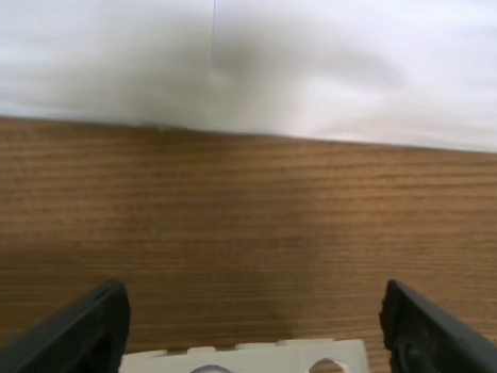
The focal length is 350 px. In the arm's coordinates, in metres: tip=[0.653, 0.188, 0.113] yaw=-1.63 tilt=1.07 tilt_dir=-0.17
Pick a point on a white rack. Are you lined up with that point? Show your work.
White rack: at (246, 360)
Spot straight below the gripper: (230, 332)
Error right in the image ≈ 0.001 m
Error up in the image ≈ -0.016 m
Image right, in the arm's axes = (cos(yaw), sin(yaw)) = (cos(-1.63), sin(-1.63)) = (-0.059, -0.998)
Image up, in the arm's axes = (-sin(yaw), cos(yaw)) = (0.998, -0.059)
Move = error right · image right + error up · image up = 0.001 · (-0.059, -0.998) + (-0.016) · (0.998, -0.059) = (-0.016, 0.000) m
New position = tip + move = (0.653, 0.188) + (-0.016, 0.000) = (0.637, 0.188) m
Length of the move = √((-0.016)² + 0.000²) = 0.016 m
Lined up (within 0.02 m)? 0.016 < 0.02, so yes
